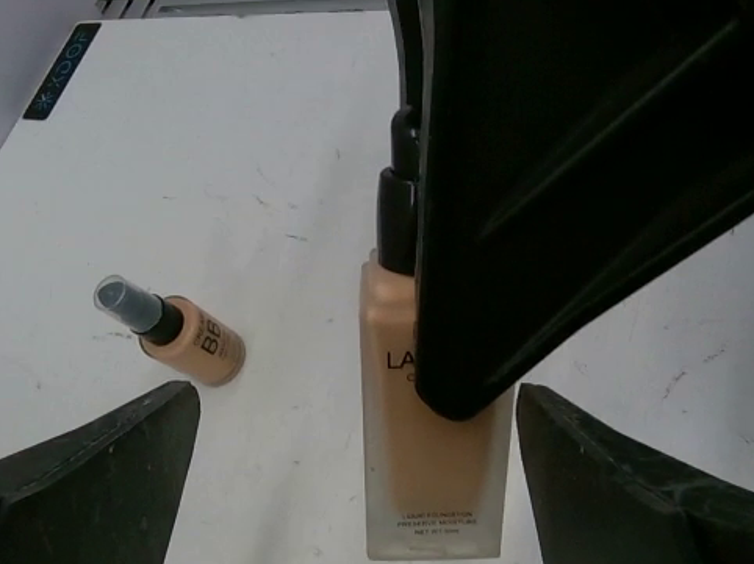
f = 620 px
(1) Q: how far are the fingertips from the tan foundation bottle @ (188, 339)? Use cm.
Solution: Around 19.2 cm.
